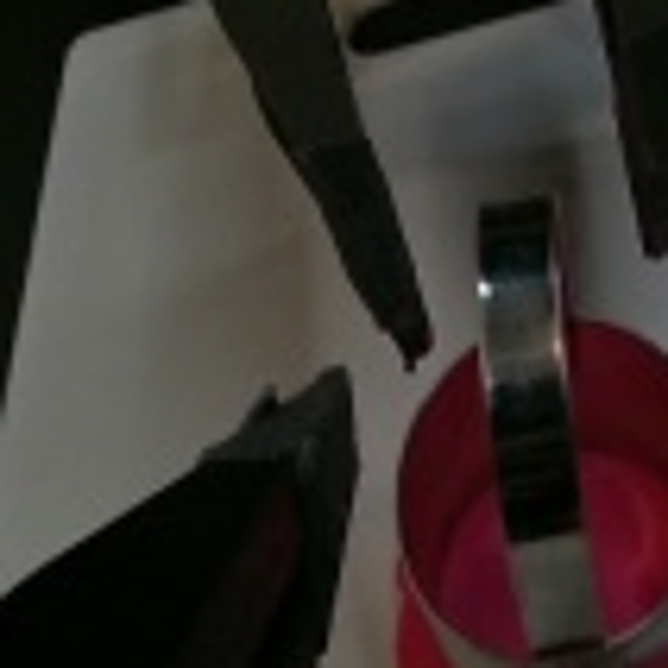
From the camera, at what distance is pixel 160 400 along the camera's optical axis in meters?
0.271

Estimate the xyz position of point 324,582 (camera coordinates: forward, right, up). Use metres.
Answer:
(0.130, -0.001, -0.024)

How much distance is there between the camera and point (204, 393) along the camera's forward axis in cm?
26.8

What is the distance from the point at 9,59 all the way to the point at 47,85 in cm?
2.2

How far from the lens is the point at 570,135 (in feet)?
0.917

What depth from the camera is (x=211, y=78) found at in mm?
334

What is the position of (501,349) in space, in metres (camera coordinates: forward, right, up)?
(0.127, 0.022, -0.002)

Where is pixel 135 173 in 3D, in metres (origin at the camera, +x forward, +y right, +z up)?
(0.320, -0.061, 0.038)

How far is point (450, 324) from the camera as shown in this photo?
25.7cm

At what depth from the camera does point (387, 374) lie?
0.255 m

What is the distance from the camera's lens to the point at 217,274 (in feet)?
0.947

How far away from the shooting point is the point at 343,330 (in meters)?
0.266

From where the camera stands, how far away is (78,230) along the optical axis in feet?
1.027
